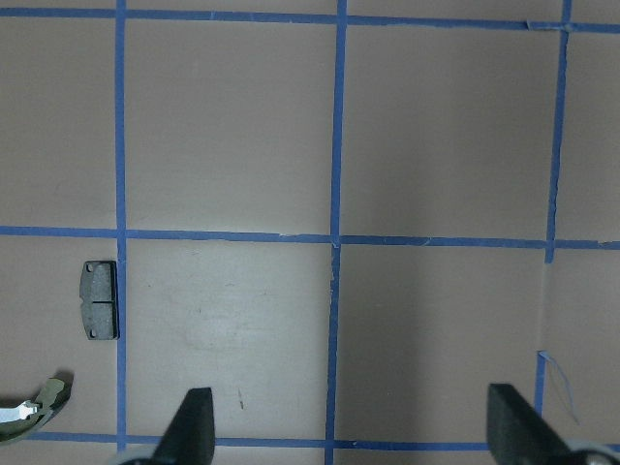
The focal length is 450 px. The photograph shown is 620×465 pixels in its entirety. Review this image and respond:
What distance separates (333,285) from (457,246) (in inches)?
5.75

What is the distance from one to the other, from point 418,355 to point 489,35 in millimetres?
363

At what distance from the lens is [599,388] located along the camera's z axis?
1.703 feet

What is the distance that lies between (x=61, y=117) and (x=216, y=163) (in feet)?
0.578

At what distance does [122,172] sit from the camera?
0.497m

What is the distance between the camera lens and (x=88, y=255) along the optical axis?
0.503 meters

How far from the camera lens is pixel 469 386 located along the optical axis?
517 millimetres

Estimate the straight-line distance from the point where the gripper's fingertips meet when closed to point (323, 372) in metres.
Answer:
0.369

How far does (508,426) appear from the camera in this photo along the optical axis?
0.129 metres

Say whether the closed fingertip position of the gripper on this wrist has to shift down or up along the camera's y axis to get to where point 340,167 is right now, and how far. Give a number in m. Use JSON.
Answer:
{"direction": "up", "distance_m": 0.132}

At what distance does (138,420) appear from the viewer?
0.518 meters

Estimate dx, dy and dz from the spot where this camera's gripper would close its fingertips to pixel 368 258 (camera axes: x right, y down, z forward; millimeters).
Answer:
(51, -31, 346)

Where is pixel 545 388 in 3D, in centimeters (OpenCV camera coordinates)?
(27.0, 17.9, 51.8)

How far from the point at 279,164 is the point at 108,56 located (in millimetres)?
218

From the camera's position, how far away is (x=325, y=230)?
0.503 meters

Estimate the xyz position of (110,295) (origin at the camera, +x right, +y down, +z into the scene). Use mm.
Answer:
(-223, 68, 497)

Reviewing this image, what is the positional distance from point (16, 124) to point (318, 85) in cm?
33.4

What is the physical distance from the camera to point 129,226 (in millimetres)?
501

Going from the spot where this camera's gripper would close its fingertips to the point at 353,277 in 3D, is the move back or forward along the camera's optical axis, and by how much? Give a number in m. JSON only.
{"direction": "forward", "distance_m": 0.347}

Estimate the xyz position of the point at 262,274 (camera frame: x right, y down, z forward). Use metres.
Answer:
(-0.057, 0.046, 0.507)

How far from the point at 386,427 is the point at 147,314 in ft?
0.993

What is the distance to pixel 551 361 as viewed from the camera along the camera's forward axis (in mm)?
516
